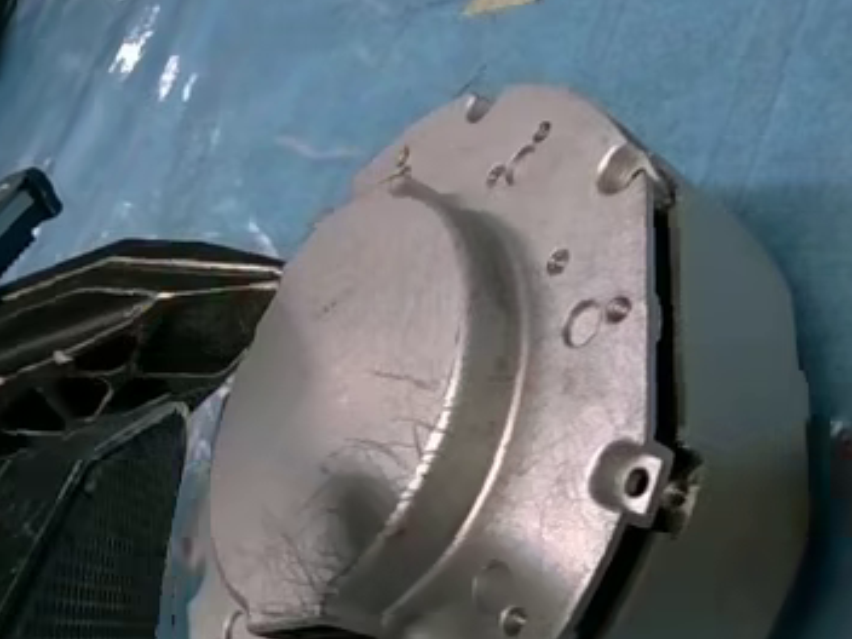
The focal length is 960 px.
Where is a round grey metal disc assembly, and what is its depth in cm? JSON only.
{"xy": [504, 524], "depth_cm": 9.5}
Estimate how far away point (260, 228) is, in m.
0.258
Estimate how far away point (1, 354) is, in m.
0.155
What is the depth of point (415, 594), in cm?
10.1
